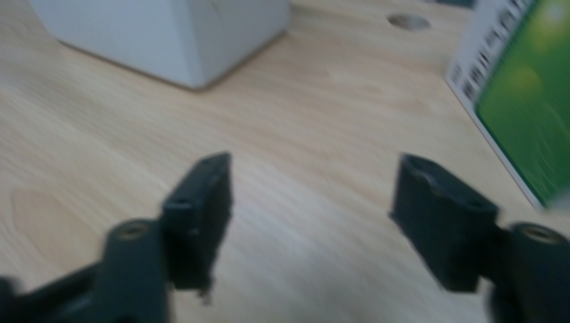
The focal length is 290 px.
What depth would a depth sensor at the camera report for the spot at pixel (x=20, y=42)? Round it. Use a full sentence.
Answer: In camera coordinates, the spot at pixel (x=20, y=42) has a depth of 12 inches.
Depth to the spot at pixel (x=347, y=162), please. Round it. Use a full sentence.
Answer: From the lens, the spot at pixel (x=347, y=162) is about 8 inches away.
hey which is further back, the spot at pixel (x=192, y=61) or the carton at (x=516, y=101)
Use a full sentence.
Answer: Between the spot at pixel (x=192, y=61) and the carton at (x=516, y=101), the more distant from the lens is the spot at pixel (x=192, y=61).
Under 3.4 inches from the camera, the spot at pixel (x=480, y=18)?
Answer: no
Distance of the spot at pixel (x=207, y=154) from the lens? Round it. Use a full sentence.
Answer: The camera is separated from the spot at pixel (x=207, y=154) by 8 inches.
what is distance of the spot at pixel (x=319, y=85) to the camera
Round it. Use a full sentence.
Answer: Along the camera's viewing axis, the spot at pixel (x=319, y=85) is 10 inches out.
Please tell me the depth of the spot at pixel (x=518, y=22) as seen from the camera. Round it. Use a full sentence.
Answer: From the lens, the spot at pixel (x=518, y=22) is about 7 inches away.
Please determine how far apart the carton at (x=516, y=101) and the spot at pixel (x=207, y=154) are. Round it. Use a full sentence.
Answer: A string stretched from the carton at (x=516, y=101) to the spot at pixel (x=207, y=154) would measure 8 inches.
